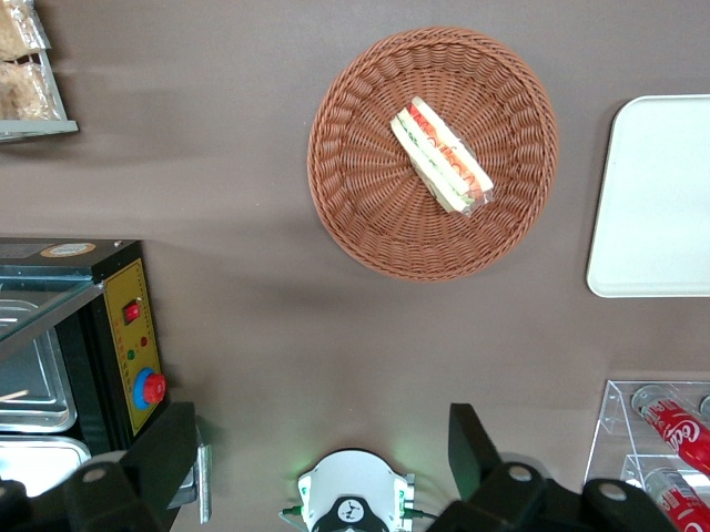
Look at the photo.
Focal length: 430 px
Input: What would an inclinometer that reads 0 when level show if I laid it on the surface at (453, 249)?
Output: ~50°
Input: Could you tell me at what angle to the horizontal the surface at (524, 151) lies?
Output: ~59°
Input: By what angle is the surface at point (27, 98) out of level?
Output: ~2°
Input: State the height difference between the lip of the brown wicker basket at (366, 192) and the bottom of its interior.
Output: ~0.046 meters
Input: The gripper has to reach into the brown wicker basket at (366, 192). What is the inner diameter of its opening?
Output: ~0.274 meters
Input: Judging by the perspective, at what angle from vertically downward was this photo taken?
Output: ~19°
